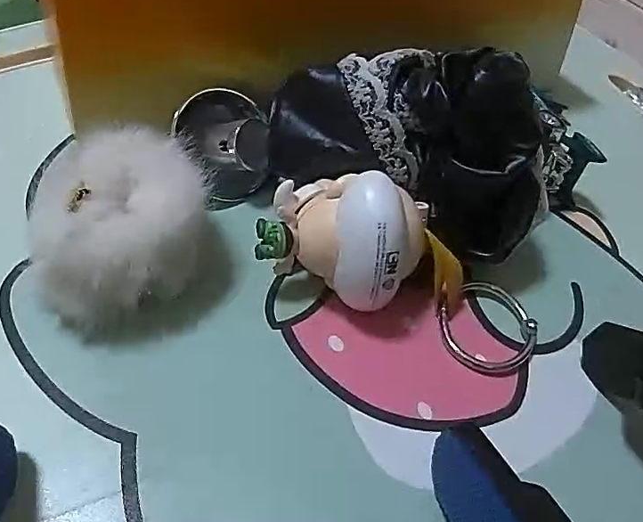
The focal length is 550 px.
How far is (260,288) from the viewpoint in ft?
0.492

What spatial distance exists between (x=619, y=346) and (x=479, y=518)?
0.067m

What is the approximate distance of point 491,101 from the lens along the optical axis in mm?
131

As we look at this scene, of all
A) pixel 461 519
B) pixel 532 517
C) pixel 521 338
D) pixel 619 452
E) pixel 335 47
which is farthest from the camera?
pixel 335 47

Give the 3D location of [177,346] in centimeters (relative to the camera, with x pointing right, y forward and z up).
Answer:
(-3.6, 13.3, -2.2)

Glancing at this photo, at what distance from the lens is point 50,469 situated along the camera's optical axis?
0.104m

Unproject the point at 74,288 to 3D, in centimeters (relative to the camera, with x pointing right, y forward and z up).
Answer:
(-5.8, 12.0, -0.6)

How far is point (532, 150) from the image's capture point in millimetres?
137

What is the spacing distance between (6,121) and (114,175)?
0.337 ft

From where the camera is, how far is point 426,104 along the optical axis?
13.7cm

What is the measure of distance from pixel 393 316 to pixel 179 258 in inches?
2.34

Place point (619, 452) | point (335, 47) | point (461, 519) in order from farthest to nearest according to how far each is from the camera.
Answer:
point (335, 47), point (619, 452), point (461, 519)

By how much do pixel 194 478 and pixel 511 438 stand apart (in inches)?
3.05

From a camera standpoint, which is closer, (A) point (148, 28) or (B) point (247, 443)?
(B) point (247, 443)

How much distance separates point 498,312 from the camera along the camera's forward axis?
155 millimetres

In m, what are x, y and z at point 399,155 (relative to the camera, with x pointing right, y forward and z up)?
(0.021, 0.143, 0.028)

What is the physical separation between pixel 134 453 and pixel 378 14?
160mm

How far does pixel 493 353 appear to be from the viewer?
0.475 feet

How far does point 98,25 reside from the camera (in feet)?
0.450

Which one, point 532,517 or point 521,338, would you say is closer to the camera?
point 532,517

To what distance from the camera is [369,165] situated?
14.5cm

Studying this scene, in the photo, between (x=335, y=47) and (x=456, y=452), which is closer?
(x=456, y=452)
